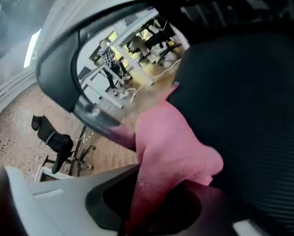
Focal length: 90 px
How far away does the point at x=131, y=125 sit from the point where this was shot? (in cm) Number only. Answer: 105.9
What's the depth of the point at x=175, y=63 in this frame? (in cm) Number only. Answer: 118.2
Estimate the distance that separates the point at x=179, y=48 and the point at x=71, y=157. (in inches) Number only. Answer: 101.1
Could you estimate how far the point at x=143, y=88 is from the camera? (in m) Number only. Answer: 1.379
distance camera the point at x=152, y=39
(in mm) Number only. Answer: 1092
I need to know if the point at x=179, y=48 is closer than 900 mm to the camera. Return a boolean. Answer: False
